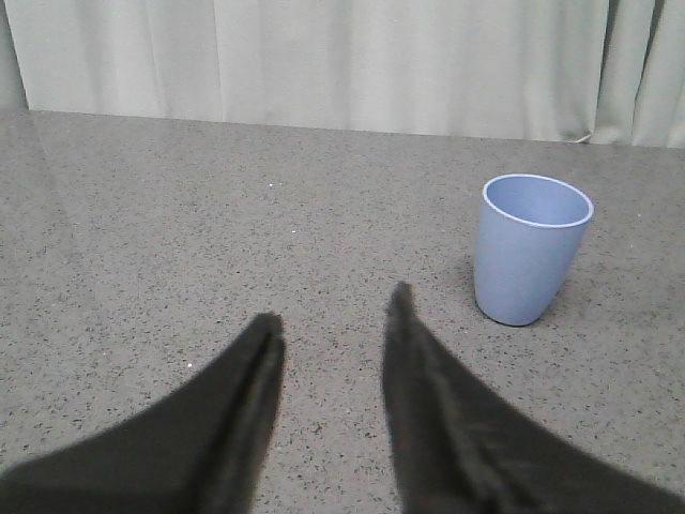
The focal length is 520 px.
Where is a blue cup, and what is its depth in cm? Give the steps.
Location: (527, 270)
Opposite edges: (522, 325), (541, 175)
Size in the image = sqrt((541 - 522)**2 + (325 - 175)**2) = 151 px
Real size ~ 12.1 cm
Distance from the camera = focal length * real size / size in the image = 520 * 12.1 / 151 = 41.7 cm
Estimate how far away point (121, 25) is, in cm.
71.6
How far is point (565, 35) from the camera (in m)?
0.687
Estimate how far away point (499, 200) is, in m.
0.426
